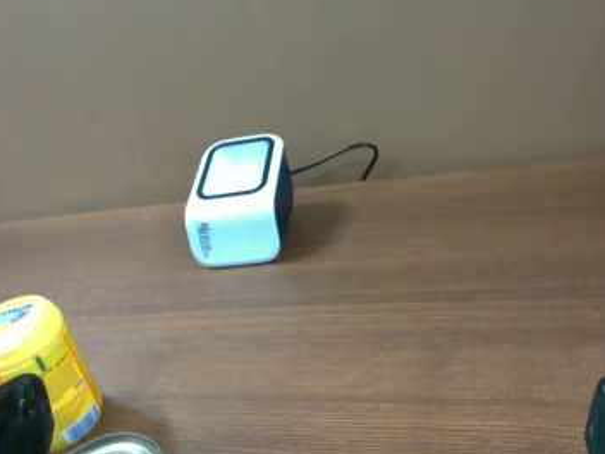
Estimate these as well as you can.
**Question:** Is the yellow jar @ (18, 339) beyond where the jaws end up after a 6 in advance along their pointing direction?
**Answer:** yes

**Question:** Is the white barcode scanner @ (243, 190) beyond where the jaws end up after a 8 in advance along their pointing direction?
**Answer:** yes

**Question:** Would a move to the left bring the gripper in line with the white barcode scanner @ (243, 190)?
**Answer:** yes

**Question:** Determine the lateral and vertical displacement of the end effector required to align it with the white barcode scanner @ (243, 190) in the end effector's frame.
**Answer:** 2.9 in left / 5.5 in down

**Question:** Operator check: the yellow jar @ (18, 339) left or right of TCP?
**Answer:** left

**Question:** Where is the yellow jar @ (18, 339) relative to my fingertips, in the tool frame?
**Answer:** 7.1 in left / 5.7 in down / 7.6 in forward

